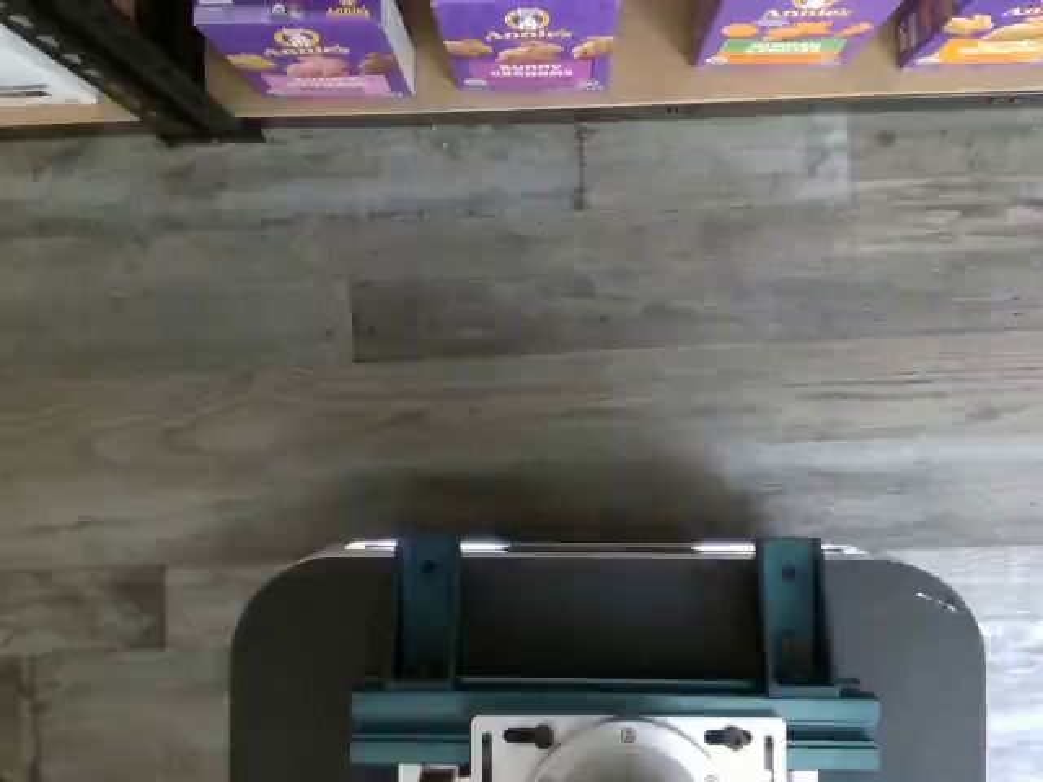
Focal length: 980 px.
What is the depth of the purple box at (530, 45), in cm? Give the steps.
Actual size ~ 13.7 cm
Endpoints: (445, 45), (613, 45)
Size in the image = 613 - 445 = 168 px
Distance from the camera = focal length * actual size / size in the image = 980 * 13.7 / 168 = 79.9 cm
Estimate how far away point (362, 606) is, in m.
0.661
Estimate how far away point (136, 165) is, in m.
1.001
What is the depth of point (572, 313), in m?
0.985
